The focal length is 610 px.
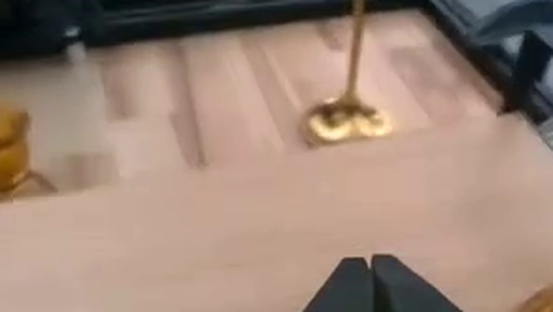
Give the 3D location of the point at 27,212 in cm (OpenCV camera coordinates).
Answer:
(-6.9, 1.6, 17.3)

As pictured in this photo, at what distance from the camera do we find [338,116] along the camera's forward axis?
1.410ft

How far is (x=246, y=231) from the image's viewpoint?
169 millimetres

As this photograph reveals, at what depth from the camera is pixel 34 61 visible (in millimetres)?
498

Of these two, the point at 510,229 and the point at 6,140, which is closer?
the point at 510,229

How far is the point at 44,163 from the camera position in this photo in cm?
40.7

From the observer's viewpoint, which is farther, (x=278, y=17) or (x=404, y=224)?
(x=278, y=17)

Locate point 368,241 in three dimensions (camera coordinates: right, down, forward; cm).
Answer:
(2.6, 2.3, 16.7)

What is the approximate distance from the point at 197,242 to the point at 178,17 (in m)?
0.394

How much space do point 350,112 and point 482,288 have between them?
0.284 metres

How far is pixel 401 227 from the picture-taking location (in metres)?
0.171

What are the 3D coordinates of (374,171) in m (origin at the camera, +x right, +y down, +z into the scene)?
(0.031, 0.005, 0.188)

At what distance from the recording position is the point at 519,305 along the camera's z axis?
0.151m

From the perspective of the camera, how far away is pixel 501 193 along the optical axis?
0.596 ft

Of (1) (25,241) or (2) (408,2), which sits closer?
(1) (25,241)

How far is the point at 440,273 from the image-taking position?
159mm

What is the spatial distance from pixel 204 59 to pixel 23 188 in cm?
22.4

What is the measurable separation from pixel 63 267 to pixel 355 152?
3.65 inches

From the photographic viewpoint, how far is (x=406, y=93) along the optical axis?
0.474 meters

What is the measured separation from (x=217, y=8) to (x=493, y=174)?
1.306 feet

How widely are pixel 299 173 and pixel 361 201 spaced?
0.071 ft

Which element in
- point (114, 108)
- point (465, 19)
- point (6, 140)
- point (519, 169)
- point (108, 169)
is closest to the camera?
point (519, 169)

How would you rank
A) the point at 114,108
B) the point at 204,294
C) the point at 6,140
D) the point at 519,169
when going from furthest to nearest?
1. the point at 114,108
2. the point at 6,140
3. the point at 519,169
4. the point at 204,294
